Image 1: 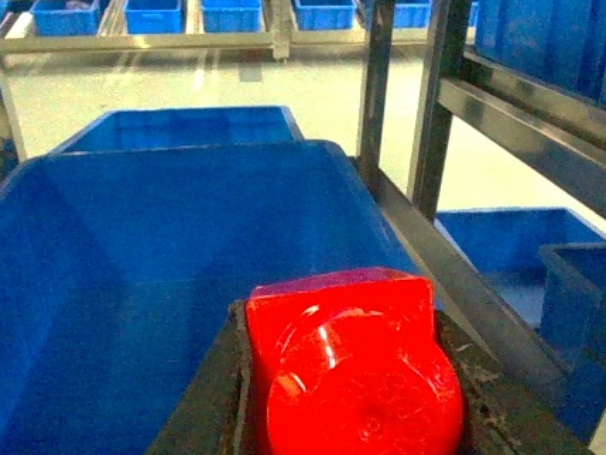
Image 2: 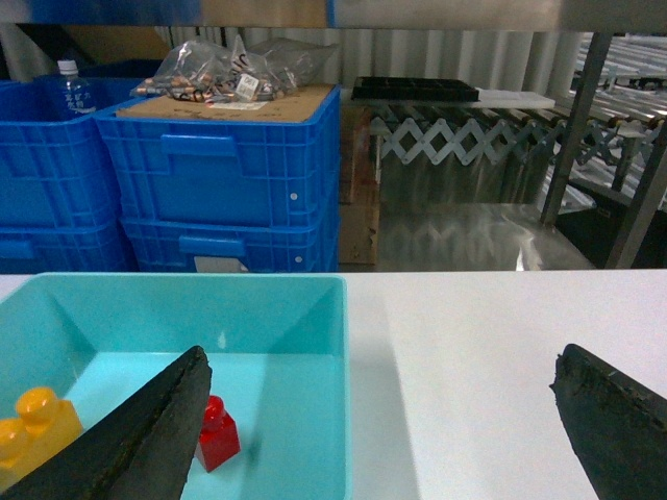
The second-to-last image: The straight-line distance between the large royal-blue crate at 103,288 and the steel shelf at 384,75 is 646 mm.
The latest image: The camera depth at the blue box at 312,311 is 438 mm.
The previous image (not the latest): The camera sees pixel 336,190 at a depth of 562 mm.
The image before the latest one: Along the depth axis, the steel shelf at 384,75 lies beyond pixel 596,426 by 666 mm.
